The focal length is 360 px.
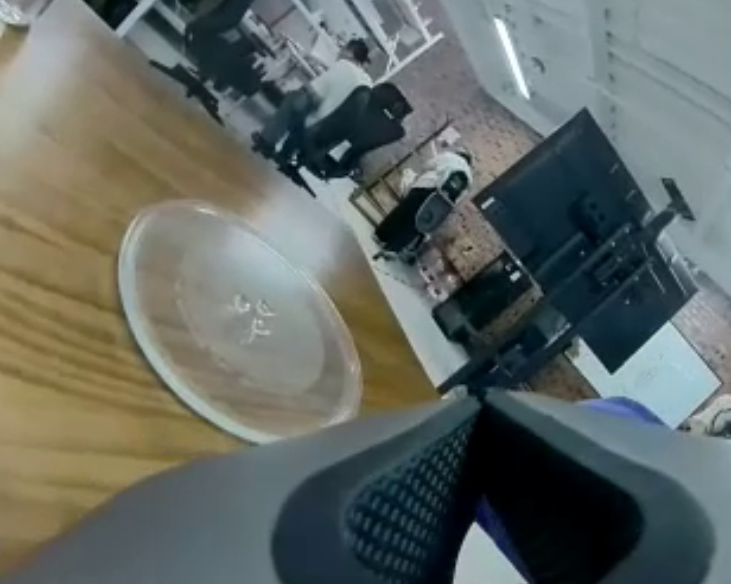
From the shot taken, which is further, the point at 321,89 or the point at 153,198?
the point at 321,89

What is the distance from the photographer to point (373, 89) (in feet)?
7.048

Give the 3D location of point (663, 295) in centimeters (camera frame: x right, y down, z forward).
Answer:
(149.5, 7.8, 143.6)

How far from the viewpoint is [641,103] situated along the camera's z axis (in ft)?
7.419

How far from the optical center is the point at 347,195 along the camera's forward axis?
13.378 ft

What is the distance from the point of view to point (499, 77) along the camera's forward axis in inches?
158.69

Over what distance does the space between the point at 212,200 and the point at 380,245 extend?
135.59 inches

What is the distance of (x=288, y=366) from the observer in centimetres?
32.9

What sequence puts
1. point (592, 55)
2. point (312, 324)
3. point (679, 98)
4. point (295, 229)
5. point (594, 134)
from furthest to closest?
point (592, 55) → point (679, 98) → point (594, 134) → point (295, 229) → point (312, 324)

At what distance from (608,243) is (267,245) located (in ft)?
4.718

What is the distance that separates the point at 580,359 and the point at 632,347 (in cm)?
165.5

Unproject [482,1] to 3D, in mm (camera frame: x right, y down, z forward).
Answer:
(1124, -3258, 3069)

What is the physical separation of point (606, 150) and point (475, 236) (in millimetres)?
2515

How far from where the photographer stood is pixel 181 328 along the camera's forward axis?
0.267 meters

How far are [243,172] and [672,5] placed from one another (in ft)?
8.872

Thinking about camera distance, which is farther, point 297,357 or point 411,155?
point 411,155

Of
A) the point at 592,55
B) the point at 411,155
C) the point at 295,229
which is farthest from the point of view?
the point at 411,155

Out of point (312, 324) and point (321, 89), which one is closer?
point (312, 324)

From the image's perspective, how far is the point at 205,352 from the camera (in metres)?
0.272

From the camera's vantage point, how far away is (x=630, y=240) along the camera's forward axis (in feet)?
4.205

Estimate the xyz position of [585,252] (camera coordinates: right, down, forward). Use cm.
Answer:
(96.7, -15.3, 139.3)

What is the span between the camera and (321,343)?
15.22 inches
